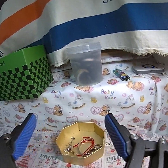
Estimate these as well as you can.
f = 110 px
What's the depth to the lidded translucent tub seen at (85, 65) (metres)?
Roughly 0.255 m

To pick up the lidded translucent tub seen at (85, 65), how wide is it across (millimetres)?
Roughly 78 mm

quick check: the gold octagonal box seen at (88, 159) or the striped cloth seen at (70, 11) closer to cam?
The gold octagonal box

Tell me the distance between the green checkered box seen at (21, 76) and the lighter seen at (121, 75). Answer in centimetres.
Roughly 26.2 cm

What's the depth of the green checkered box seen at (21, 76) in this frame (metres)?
Roughly 0.254 m

